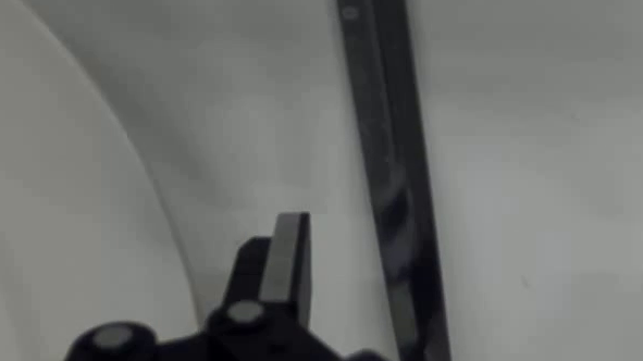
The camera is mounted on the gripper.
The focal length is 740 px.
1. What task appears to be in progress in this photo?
Unclear; possibly reaching toward a dark strip
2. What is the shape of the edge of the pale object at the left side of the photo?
The edge of the pale object is a smooth curve.
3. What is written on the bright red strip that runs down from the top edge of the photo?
The strip running down from the top edge is black rather than red, and no writing is discernible on it.
4. Distance of the spot at (x=386, y=110) from the lens? [millimetres]
171
5. What distance is point (x=313, y=262) from the camera at? [millimetres]
178
